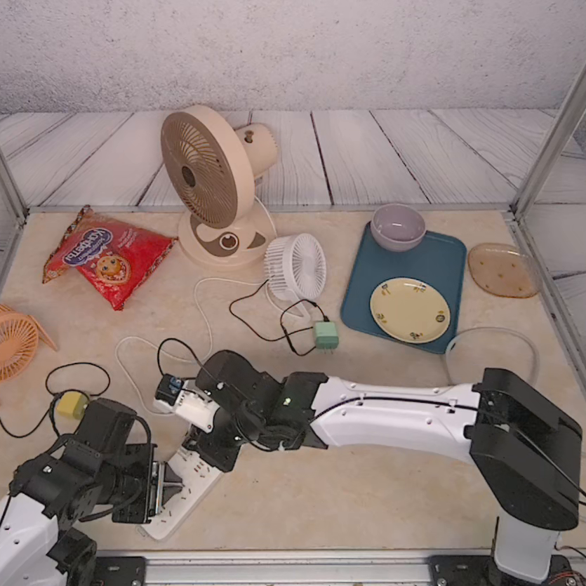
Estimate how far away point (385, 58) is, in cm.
99.6
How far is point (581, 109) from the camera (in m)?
1.042
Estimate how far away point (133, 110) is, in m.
1.079
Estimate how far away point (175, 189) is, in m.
1.076
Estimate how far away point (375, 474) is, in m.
0.853
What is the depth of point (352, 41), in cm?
97.1
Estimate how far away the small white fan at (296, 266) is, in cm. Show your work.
True span ≈ 14.8 cm
Edge pixels: (275, 296), (316, 235)
Span in the image = √((316 − 275)² + (296 − 235)²) = 73 px
Focal length ≈ 530 px
Distance from the camera = focal length × true span / span in the image = 530 × 14.8 / 73 = 107.5 cm
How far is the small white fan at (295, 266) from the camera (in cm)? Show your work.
True span ≈ 14.1 cm
Edge pixels: (266, 247), (324, 286)
Span in the image = √((324 − 266)² + (286 − 247)²) = 70 px
Distance from the camera = focal length × true span / span in the image = 530 × 14.1 / 70 = 106.8 cm
